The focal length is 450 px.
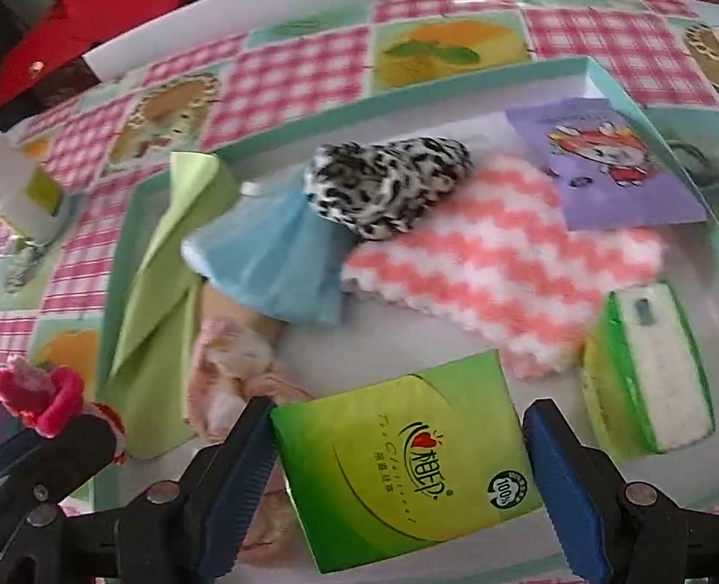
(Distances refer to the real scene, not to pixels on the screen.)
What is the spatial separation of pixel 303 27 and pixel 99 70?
13.25 inches

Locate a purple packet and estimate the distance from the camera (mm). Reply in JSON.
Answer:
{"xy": [614, 170], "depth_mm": 150}

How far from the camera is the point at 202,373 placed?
6.49 inches

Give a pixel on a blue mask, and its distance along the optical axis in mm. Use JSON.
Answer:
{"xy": [272, 256], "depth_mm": 186}

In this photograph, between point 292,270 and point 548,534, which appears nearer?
point 548,534

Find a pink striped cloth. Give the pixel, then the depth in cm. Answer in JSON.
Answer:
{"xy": [498, 269], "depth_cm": 16.0}

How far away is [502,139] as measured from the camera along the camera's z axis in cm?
22.7

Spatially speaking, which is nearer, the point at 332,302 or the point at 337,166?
the point at 337,166

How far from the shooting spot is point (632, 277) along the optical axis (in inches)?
5.71

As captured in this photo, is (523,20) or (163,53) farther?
(163,53)

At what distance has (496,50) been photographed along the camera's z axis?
271 mm

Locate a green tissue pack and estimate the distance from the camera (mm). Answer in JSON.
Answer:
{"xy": [406, 461], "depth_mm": 105}

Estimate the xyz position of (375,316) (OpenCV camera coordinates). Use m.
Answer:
(0.007, 0.011, 0.195)

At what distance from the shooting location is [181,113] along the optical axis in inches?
13.29

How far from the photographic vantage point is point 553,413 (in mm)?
102

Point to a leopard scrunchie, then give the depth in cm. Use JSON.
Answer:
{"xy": [388, 184], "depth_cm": 15.8}

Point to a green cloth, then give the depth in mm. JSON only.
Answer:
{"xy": [156, 274], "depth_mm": 210}

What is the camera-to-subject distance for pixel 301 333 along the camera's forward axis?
0.662ft

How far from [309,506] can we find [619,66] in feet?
1.02

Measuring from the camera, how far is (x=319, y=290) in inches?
7.30

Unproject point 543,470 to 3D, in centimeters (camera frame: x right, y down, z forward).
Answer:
(4.4, 4.4, 9.5)

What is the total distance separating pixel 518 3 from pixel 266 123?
22.7 centimetres

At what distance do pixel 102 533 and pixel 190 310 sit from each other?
0.14 meters
